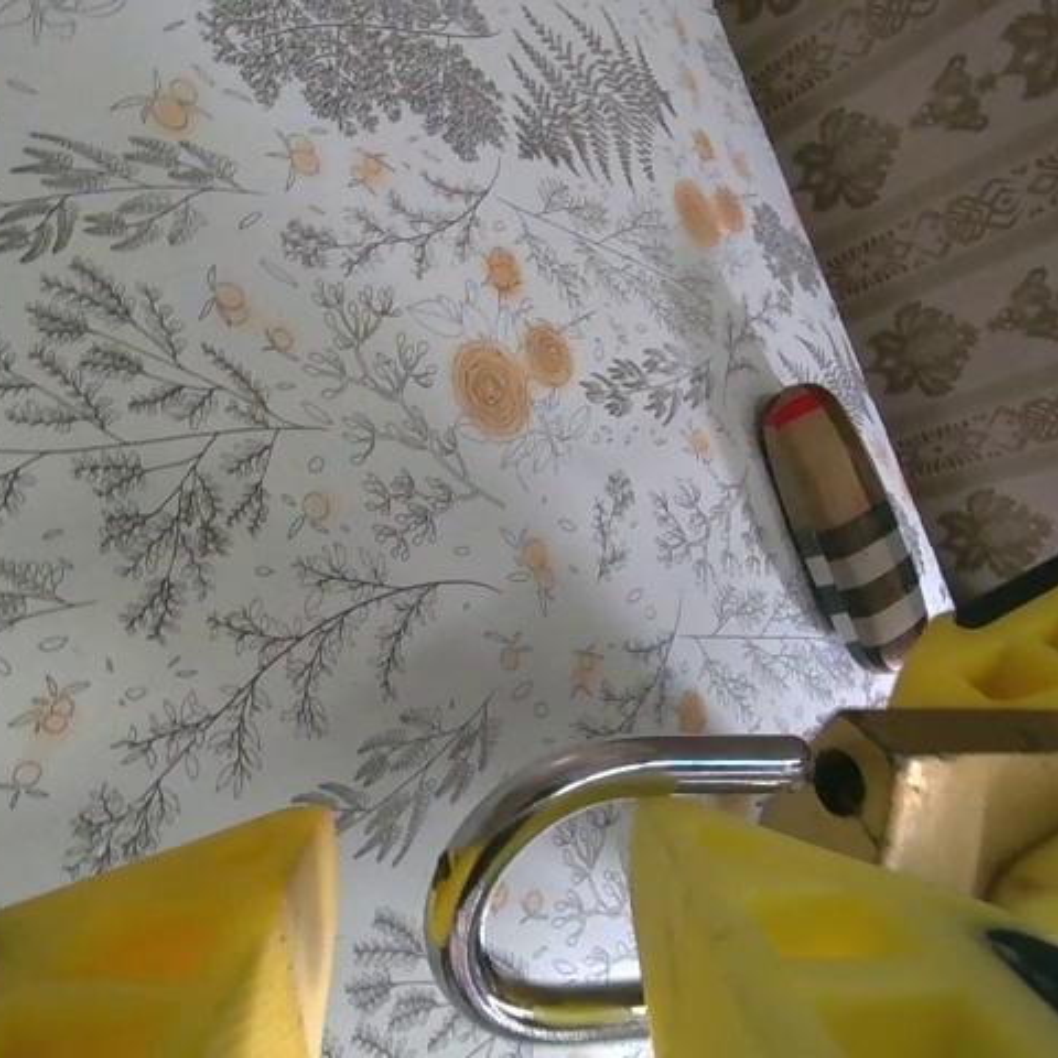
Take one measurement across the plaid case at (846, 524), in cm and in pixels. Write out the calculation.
Physical size ~ 5.4 cm
Edge pixels: (795, 544), (891, 507)
Size in pixels = sqrt((891 - 795)**2 + (544 - 507)**2) = 103 px
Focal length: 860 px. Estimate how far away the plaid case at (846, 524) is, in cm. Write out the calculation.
Depth = focal length * physical size / size in pixels = 860 * 5.4 / 103 = 45.1 cm
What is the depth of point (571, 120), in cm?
41.0
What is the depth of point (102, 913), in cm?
7.0
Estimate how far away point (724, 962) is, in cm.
6.1
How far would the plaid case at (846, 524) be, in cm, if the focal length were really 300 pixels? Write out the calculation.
Depth = focal length * physical size / size in pixels = 300 * 5.4 / 103 = 15.7 cm
